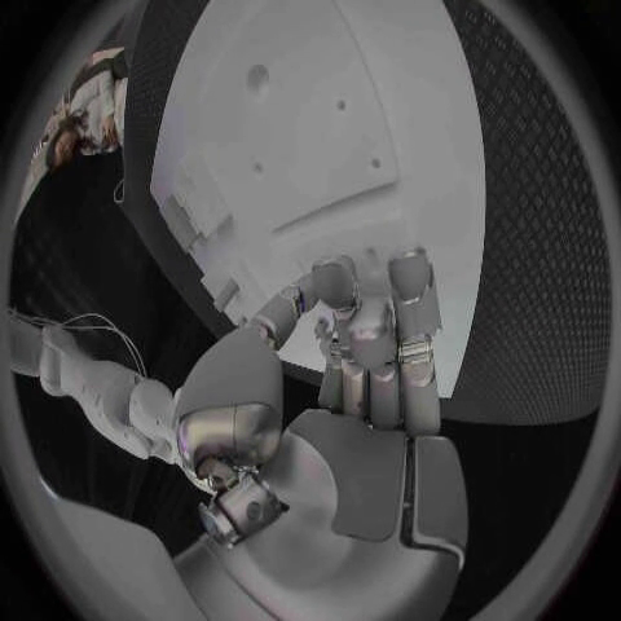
**Question:** What distance is the board @ (x=325, y=130) from the camera at, in cm? Round it. Number only.
**Answer:** 8

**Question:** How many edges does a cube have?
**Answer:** A cube has twelve edges.

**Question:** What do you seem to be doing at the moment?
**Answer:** I seem to be reaching for or handling something at the pale panel with my fingers, though the exact task isn't clear.

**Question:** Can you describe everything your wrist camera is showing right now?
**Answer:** A grey robotic hand with jointed fingers reaches toward a pale panel that has a few small round holes and a raised ridge. Dark textured surfaces lie on either side of the panel, and another jointed robotic limb with thin wires is on the left. The view is framed by a dark round border, and something brownish and pale is partly visible at the upper left.

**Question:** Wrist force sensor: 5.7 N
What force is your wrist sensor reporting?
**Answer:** 5.7 newtons.

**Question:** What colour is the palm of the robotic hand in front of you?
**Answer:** The palm is grey.

